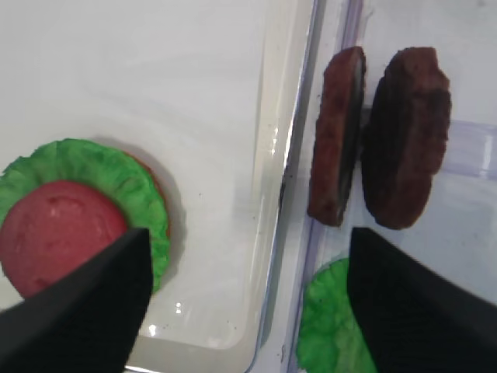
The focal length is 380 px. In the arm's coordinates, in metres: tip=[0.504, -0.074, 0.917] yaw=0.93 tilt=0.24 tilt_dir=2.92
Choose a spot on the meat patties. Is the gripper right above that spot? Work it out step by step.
Meat patties: pixel (378, 140)
Spot straight below the gripper: (268, 181)
Offset right in the image ~ 0.061 m
Offset up in the image ~ 0.032 m
Image right, in the arm's axes = (cos(yaw), sin(yaw)) = (cos(0.93), sin(0.93)) = (0.598, 0.802)
Image up, in the arm's axes = (-sin(yaw), cos(yaw)) = (-0.802, 0.598)
Move = offset right * image right + offset up * image up = 0.061 * (0.598, 0.802) + 0.032 * (-0.802, 0.598) = (0.011, 0.068) m
Target = tip + move = (0.504, -0.074) + (0.011, 0.068) = (0.515, -0.006) m
Distance to move = sqrt(0.011**2 + 0.068**2) = 0.069 m
Lined up (within 0.02 m)? 0.069 >= 0.02, so no
